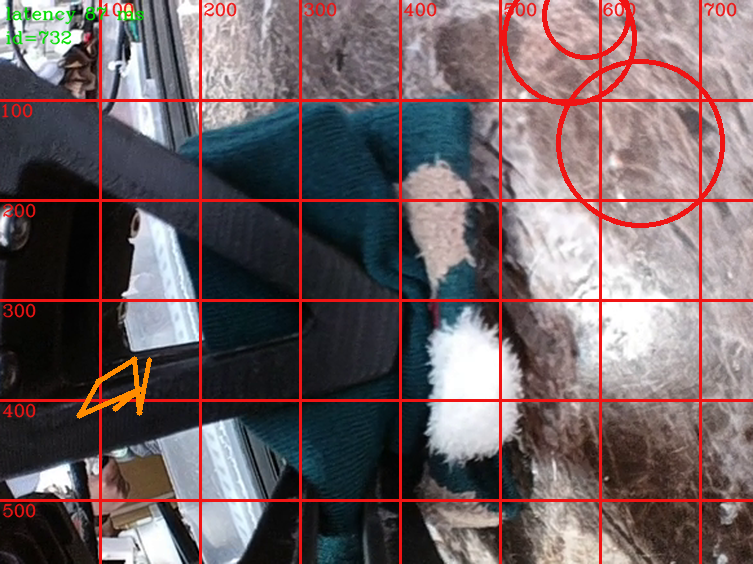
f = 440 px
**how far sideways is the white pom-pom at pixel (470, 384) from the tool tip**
Right 19 mm.

